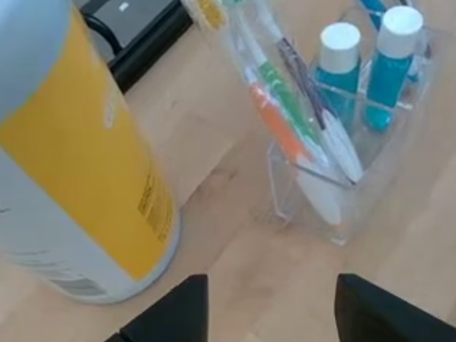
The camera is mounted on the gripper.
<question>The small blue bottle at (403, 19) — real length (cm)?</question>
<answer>I'd guess 8.5 centimeters.</answer>
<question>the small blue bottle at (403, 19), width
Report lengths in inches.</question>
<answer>Around 0.8 inches, I'd say.</answer>
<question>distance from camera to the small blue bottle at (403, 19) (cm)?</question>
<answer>Roughly 26.5 centimeters.</answer>
